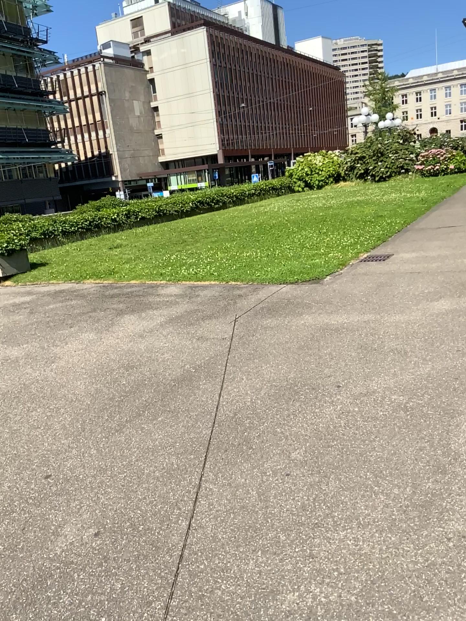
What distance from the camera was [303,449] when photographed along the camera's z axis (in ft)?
8.69

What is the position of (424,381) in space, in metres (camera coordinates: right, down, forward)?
(1.20, 0.48, 3.21)

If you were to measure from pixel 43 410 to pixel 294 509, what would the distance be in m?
2.05

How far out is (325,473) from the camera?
2.42 metres

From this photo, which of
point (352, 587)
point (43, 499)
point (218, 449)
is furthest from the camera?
point (218, 449)

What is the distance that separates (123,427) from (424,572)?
191 cm

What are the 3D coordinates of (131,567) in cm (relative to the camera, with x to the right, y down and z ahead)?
(-39, 103, 200)

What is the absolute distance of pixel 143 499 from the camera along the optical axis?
7.91 ft

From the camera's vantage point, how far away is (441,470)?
2314 mm

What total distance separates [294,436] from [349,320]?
2112 millimetres

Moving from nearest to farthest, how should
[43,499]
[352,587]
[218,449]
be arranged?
[352,587] → [43,499] → [218,449]

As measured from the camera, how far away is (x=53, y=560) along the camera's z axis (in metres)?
2.11

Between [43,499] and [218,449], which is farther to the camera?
[218,449]

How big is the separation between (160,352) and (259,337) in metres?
0.87

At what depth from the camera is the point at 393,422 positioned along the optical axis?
2.78m

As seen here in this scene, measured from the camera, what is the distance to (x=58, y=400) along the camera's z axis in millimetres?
3664

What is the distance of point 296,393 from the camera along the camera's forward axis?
3.30 meters

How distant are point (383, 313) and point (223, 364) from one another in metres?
1.71

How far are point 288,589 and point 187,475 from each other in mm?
882

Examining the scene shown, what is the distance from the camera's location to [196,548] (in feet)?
6.72

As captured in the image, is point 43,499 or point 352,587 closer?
point 352,587

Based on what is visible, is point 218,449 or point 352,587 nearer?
point 352,587

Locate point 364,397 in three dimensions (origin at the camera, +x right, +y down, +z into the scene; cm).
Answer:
(80, 57, 311)
